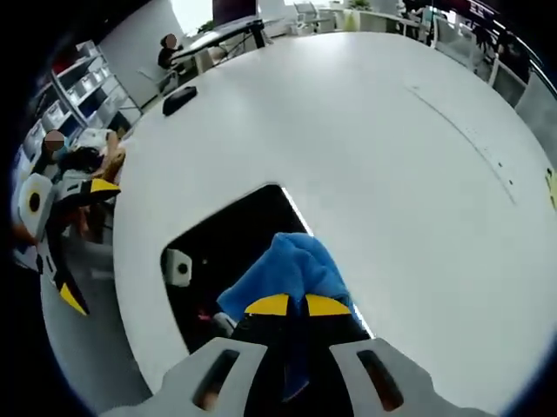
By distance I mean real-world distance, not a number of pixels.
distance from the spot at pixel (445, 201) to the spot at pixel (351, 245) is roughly 11.6 cm
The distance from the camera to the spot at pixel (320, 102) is 22.5 cm.
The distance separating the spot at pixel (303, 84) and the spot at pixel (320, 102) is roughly 7.2 cm.
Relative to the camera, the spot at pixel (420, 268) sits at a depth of 12.3 cm.
